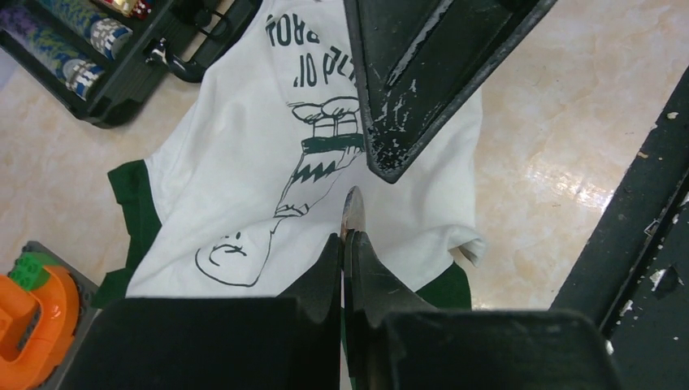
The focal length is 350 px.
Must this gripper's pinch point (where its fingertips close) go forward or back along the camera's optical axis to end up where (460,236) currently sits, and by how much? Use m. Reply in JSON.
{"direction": "forward", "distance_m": 0.125}

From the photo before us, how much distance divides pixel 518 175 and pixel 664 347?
0.501 feet

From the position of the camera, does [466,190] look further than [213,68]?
No

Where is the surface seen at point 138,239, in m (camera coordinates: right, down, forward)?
(-0.215, 0.045, 0.355)

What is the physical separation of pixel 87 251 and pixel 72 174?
102mm

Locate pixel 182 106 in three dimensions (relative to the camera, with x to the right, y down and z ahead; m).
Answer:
(-0.191, -0.100, 0.397)

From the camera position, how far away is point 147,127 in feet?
1.326

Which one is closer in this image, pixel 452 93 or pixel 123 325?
pixel 123 325

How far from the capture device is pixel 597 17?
0.987ft

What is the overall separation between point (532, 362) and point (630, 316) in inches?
11.74

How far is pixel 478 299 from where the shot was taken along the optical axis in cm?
28.0

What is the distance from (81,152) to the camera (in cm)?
42.3

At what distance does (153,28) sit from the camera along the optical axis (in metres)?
0.362

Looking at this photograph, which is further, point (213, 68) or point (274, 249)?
point (213, 68)

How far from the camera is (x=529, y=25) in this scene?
97 mm

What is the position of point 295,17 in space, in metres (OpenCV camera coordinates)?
(-0.053, -0.170, 0.334)

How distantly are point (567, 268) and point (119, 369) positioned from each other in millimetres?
307

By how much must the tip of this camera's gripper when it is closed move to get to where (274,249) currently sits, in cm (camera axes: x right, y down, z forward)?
(-6.3, 2.5, 14.0)

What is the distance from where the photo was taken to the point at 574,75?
296 mm

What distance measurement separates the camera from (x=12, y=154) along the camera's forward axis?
1.486ft

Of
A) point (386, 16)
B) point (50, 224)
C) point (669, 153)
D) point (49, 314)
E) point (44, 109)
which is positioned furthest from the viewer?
point (44, 109)

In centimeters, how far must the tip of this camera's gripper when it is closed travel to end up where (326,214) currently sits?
16.2

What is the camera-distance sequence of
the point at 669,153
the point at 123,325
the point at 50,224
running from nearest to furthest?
1. the point at 123,325
2. the point at 669,153
3. the point at 50,224

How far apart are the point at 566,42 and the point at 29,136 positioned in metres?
0.627

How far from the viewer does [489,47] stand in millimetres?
107

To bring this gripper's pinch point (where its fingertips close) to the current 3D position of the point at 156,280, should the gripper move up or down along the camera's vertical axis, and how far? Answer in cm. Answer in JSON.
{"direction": "down", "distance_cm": 5.7}

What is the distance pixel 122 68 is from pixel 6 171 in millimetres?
246
